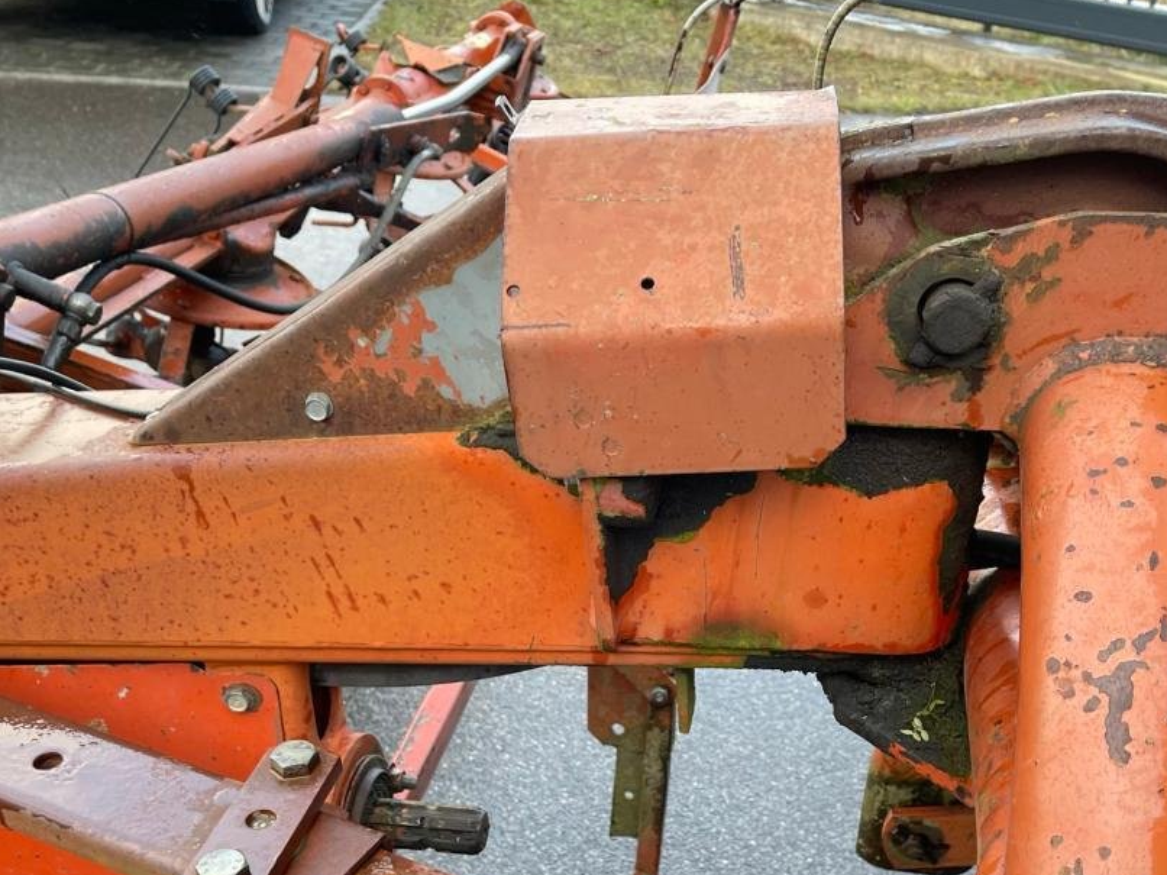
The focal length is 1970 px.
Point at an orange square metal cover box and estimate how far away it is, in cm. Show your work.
Location: (676, 283)
Edge pixels: (655, 472), (695, 97)
Size in the image = √((695 − 655)² + (472 − 97)²) = 377 px
Physical size ≈ 20.7 cm
Distance = focal length × physical size / size in the image = 1970 × 20.7 / 377 = 108.2 cm
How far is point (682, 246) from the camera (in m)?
1.081
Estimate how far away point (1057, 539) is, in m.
1.085
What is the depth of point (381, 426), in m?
1.245
